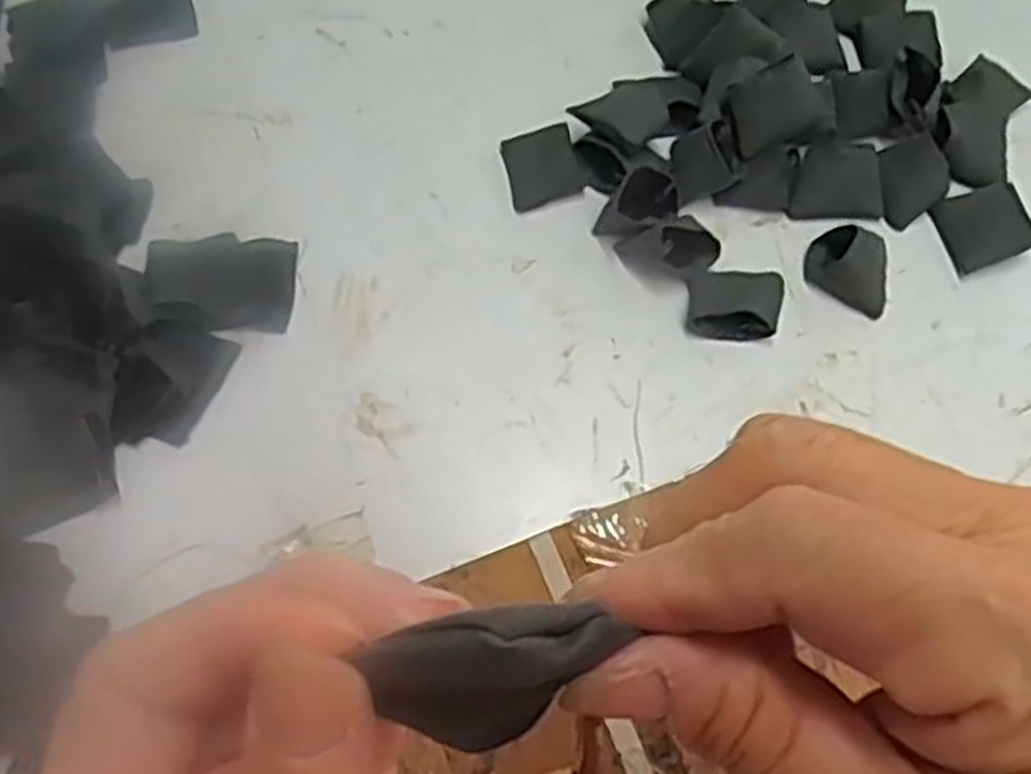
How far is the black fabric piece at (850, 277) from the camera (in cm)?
43.6
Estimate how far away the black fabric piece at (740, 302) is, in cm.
43.7
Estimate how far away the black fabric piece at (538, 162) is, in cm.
47.6
